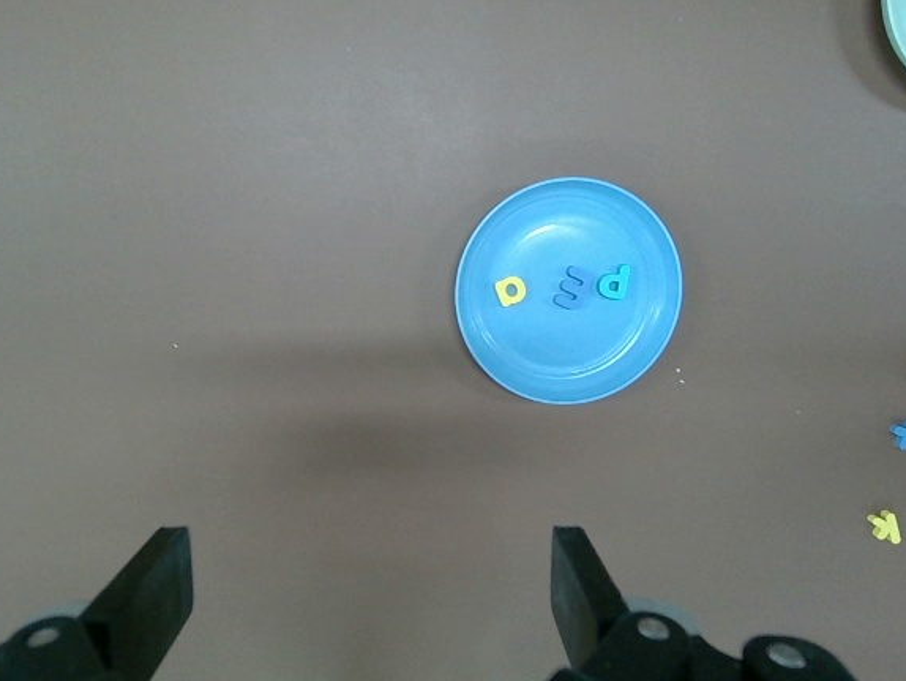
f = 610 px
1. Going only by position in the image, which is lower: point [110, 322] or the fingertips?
The fingertips
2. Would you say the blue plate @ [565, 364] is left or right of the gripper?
Right
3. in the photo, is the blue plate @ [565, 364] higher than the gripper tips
Yes
